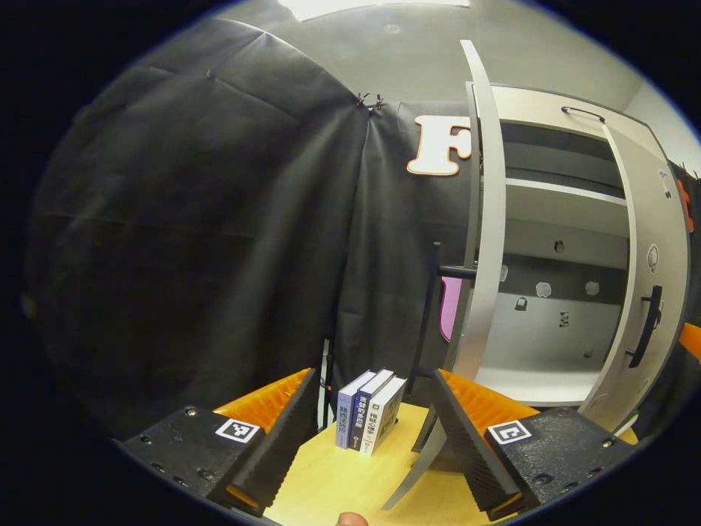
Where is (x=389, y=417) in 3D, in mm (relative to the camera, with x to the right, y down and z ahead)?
(86, 446, 485)

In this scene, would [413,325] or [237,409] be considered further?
[413,325]

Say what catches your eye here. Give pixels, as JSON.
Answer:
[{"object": "wooden tabletop", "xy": [349, 482]}]

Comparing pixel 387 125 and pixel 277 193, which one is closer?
pixel 277 193

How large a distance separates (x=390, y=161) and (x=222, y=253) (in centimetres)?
65.2

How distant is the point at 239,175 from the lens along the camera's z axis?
42.4cm

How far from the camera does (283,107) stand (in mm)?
466

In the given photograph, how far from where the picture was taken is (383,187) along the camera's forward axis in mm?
775

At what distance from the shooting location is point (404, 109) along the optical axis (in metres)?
0.765

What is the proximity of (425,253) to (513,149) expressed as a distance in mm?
433

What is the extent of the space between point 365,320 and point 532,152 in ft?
2.384

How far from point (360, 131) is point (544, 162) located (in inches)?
25.75

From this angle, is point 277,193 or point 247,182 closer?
point 247,182

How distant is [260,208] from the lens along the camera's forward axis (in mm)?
481

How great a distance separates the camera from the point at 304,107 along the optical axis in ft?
1.721

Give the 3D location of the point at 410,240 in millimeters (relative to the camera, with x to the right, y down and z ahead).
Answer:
(187, -81, 722)

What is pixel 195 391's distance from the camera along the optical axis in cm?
34.4

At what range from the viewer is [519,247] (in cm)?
50.6
